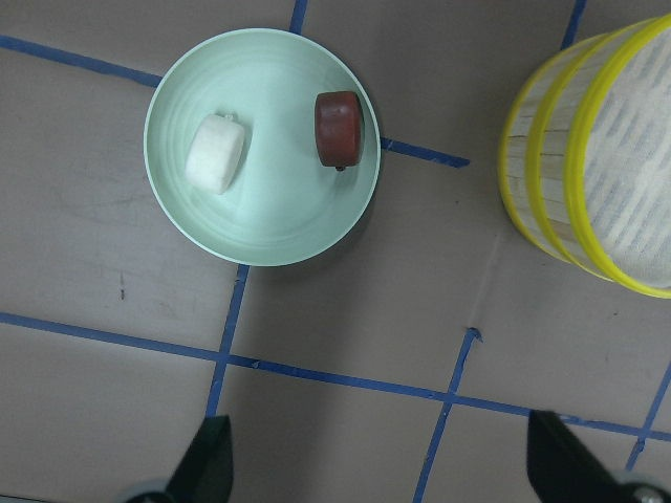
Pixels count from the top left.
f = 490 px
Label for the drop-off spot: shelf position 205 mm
Operator: Which object lies further away from the lens, pixel x=358, y=41 or the steamer at pixel x=572, y=146? Answer in a sentence.
Robot: Comparing the steamer at pixel x=572, y=146 and pixel x=358, y=41, the more distant object is pixel x=358, y=41.
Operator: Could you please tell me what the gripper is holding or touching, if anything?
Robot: The gripper does not appear to be holding or touching anything.
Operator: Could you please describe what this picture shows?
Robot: A pale green plate holding a small white object and a small dark reddish-brown object sits on a grey surface marked with blue lines, with a yellow-rimmed round container to the right and dark gripper fingers at the bottom edge.
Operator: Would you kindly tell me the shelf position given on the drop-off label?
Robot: The shelf position given is 205 mm.
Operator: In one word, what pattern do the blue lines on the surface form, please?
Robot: Grid
